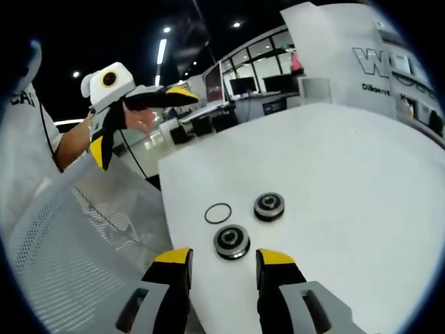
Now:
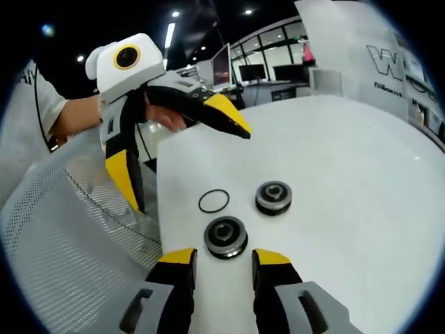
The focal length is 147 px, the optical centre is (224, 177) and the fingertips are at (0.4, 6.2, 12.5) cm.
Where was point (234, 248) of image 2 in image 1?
[239, 250]
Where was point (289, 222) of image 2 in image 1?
[286, 226]
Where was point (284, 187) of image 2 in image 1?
[278, 197]
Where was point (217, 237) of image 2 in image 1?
[225, 242]
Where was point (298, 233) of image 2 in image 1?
[293, 234]
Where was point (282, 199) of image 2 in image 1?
[276, 207]
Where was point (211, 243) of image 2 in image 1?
[219, 246]
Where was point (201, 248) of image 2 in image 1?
[210, 252]
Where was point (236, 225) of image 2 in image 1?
[239, 231]
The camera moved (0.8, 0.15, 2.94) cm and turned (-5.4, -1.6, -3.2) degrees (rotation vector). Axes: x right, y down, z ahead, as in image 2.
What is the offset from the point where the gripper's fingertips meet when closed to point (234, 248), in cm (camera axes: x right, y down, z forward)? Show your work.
Match in image 1: (239, 250)
Lens distortion: too large to triangulate
Estimated depth ≈ 12.2 cm
Right of the camera ≈ 0.9 cm
Down from the camera ≈ 6.3 cm
From the fingertips = (right, down, depth) − fingertips = (0.9, 6.3, 12.2) − (0.4, 6.2, 12.5) = (0.5, 0.1, -0.3) cm
Between the fingers? yes
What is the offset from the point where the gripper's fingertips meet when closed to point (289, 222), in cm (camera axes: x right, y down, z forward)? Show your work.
Match in image 1: (286, 226)
Lens distortion: small
With the camera's turn undone = (286, 226) rotated by (5.4, 1.6, 3.2) degrees = (287, 215)
Shift in y = 215 − 222 = -7 px, too small to triangulate
Estimated depth ≈ 14.6 cm
Right of the camera ≈ 7.2 cm
Down from the camera ≈ 4.9 cm
From the fingertips = (right, down, depth) − fingertips = (7.2, 4.9, 14.6) − (0.4, 6.2, 12.5) = (6.8, -1.3, 2.1) cm
Between the fingers? no
